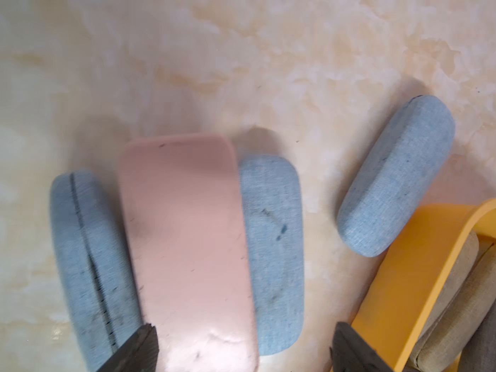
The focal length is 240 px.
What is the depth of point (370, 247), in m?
0.217
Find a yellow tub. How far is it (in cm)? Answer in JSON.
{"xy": [413, 272], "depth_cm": 21.7}
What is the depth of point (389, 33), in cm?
22.8
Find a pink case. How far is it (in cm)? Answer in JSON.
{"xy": [180, 182], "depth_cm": 13.1}
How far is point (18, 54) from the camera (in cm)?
15.2
